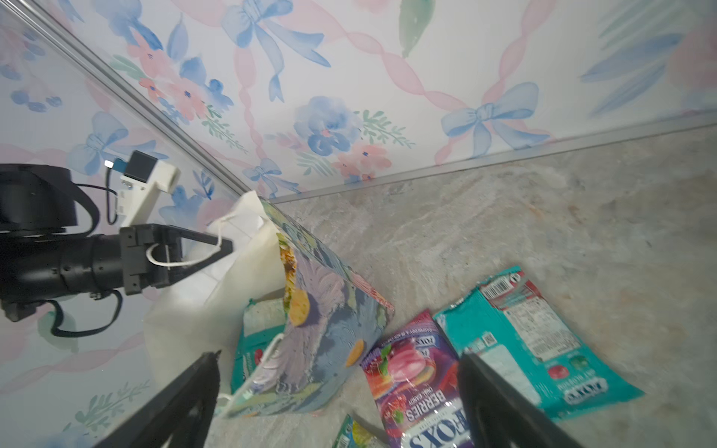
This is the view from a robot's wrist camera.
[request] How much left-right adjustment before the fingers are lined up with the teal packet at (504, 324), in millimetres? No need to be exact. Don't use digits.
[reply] right: two hundred seven millimetres
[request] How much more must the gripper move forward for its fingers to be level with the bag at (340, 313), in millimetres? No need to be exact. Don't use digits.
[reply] one hundred thirty-seven millimetres
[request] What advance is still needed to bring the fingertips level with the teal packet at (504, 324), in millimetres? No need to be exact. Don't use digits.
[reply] one hundred sixty-two millimetres
